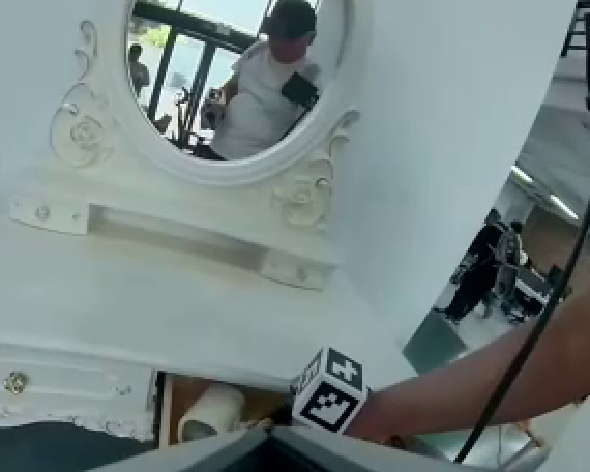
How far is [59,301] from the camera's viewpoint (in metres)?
0.388

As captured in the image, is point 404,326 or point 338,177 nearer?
point 338,177

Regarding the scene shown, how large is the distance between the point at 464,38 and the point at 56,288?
1080 mm

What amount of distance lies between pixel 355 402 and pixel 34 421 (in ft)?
1.742

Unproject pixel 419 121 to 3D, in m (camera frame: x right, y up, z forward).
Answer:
(0.328, 0.307, 0.803)

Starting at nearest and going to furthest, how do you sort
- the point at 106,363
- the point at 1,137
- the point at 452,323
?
the point at 106,363 → the point at 1,137 → the point at 452,323

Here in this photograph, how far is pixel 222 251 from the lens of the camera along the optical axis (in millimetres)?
700

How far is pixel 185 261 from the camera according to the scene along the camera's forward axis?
644mm

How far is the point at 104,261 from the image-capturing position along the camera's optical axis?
0.525 metres

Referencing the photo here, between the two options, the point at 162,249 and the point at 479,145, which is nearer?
the point at 162,249

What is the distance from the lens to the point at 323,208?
2.634 feet

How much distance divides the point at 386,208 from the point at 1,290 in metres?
0.890

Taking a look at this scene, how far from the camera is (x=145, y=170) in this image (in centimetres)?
65.5

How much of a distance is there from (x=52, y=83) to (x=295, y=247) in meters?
0.648

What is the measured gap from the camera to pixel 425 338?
3.225 meters

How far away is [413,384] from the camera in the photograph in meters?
0.345

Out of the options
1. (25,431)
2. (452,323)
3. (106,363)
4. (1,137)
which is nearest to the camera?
(106,363)

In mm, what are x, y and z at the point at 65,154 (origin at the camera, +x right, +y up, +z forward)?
(-497, 197, 582)

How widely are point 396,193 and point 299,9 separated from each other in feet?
1.719

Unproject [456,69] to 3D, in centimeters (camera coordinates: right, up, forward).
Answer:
(43.3, 45.1, 77.0)

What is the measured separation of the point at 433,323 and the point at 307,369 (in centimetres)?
382.4

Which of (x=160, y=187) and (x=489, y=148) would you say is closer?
(x=160, y=187)

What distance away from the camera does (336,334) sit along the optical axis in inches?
24.57
